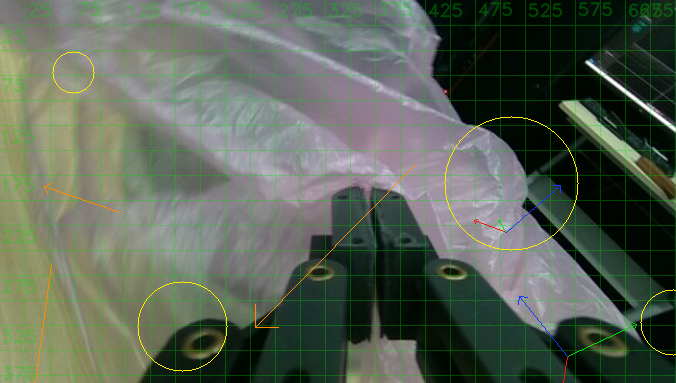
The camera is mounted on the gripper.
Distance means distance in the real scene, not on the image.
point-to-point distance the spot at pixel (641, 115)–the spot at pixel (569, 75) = 1.1 feet
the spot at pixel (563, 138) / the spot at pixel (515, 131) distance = 0.8 feet
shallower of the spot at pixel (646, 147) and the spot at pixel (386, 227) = the spot at pixel (386, 227)
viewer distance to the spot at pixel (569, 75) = 4.5 feet
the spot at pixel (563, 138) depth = 5.3 feet
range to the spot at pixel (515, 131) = 5.1 feet
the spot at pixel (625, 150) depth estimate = 4.0 feet
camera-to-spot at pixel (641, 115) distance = 4.5 feet
